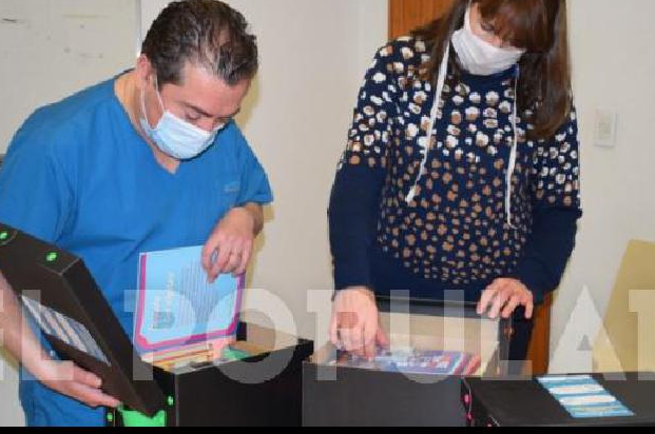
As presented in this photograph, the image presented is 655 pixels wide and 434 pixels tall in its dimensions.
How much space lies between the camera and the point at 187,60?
1.16 meters

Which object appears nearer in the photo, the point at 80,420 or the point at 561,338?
the point at 80,420

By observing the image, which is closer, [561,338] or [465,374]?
[465,374]

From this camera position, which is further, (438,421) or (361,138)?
(361,138)

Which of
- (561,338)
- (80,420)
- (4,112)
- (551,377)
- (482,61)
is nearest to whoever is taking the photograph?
(551,377)

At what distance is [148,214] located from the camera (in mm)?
1246

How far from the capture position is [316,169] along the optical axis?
3108 millimetres

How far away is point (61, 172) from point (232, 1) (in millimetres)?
1685

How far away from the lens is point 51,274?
868 mm

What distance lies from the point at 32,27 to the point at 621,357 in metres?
1.81

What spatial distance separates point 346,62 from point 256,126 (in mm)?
477

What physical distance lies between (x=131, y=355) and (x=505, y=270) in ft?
2.50

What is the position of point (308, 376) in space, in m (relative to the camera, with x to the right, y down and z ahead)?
(-0.02, 0.20, 1.08)

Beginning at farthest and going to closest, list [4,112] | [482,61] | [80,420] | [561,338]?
[561,338], [4,112], [482,61], [80,420]

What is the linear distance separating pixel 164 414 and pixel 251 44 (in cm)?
52

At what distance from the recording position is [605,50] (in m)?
2.42

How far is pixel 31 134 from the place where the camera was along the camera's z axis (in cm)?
117

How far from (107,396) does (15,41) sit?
149 cm

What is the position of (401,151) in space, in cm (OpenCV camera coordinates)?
(12, -11, 143)

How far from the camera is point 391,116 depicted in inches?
56.2

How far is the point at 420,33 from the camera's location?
4.84ft

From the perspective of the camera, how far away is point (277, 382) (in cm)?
109

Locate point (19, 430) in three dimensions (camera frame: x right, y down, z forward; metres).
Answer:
(-0.29, 0.20, 0.80)
